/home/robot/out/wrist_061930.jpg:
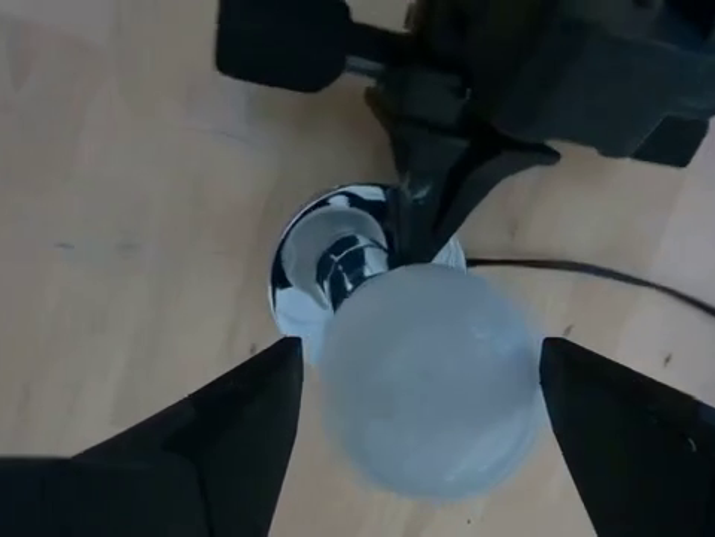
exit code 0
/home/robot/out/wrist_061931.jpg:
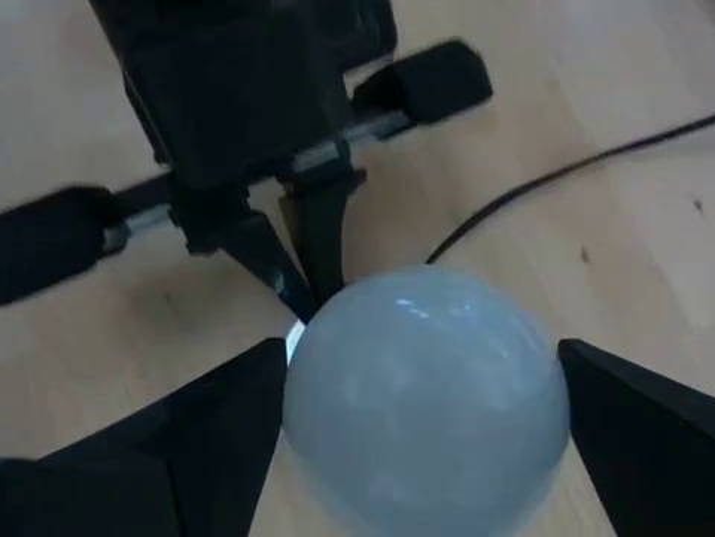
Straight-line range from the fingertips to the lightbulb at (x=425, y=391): 21 mm.
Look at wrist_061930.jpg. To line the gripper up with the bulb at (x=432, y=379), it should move 3 mm right and 5 mm down.
